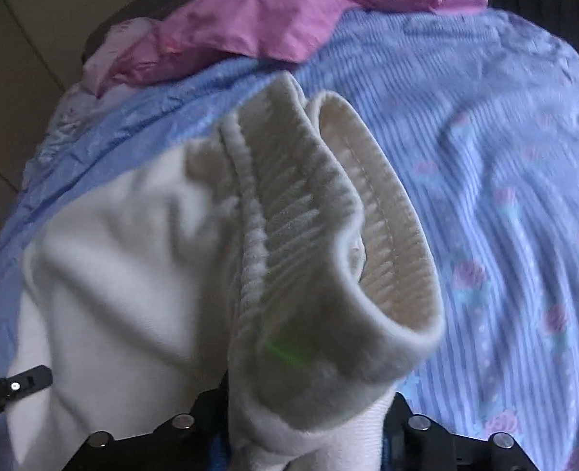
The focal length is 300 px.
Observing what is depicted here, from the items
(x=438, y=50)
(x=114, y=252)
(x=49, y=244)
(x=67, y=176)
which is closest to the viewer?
(x=114, y=252)

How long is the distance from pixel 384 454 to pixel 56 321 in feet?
0.66

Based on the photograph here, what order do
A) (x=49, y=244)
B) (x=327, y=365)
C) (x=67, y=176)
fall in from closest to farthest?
(x=327, y=365) < (x=49, y=244) < (x=67, y=176)

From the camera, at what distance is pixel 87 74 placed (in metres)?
0.70

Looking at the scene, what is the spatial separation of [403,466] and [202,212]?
0.417 ft

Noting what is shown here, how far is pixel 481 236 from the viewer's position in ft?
0.49

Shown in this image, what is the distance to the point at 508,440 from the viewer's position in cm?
5.1

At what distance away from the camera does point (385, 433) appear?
0.218 ft

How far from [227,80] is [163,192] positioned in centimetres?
29.5

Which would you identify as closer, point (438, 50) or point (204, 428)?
point (204, 428)

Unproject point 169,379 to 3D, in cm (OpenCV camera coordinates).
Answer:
(-5.7, 6.4, 11.8)

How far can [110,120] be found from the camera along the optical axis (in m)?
0.44

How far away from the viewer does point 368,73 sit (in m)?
0.29

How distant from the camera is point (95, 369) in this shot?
126 millimetres

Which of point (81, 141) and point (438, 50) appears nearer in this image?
point (438, 50)

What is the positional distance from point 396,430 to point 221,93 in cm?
38.7

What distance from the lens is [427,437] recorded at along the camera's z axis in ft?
0.20

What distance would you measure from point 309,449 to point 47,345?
18.9cm

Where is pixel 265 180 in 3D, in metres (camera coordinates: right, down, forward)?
(-0.008, -0.020, 0.105)

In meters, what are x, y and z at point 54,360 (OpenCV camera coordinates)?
(-0.154, 0.072, 0.134)

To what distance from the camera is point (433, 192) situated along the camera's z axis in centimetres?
17.6

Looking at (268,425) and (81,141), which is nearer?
(268,425)

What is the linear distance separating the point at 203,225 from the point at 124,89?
553 mm
